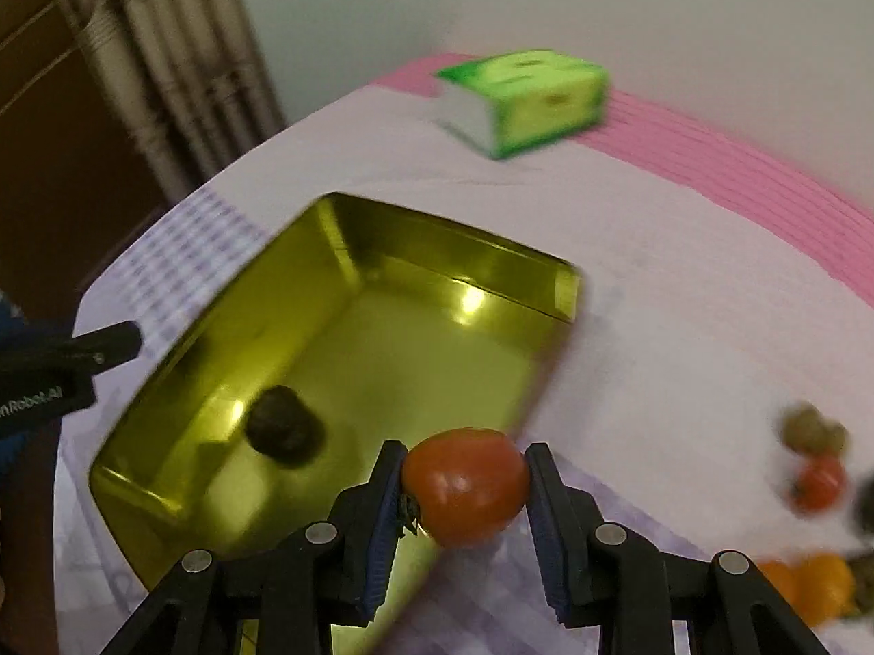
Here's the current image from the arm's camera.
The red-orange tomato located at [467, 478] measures 0.029 metres across.
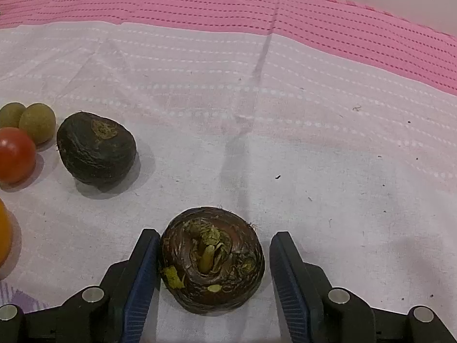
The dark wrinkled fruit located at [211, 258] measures 0.038 metres across.
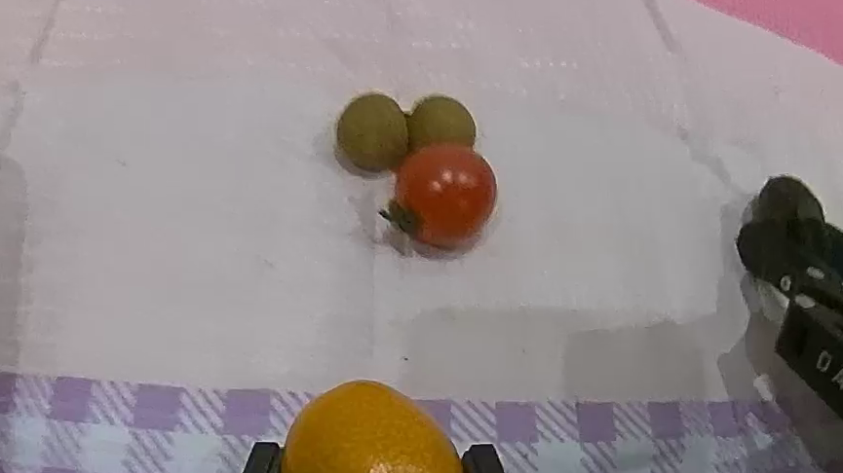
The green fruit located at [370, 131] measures 0.023 metres across.
